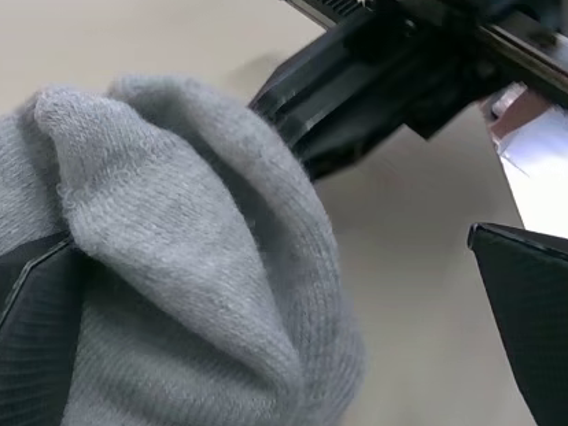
The depth at the spot at pixel [508, 233] is 10 centimeters.
Comparing the spot at pixel [85, 99] with the spot at pixel [534, 17], the nearer to the camera is the spot at pixel [85, 99].
The z-distance from the camera to the spot at pixel [41, 217] is 9 centimeters.
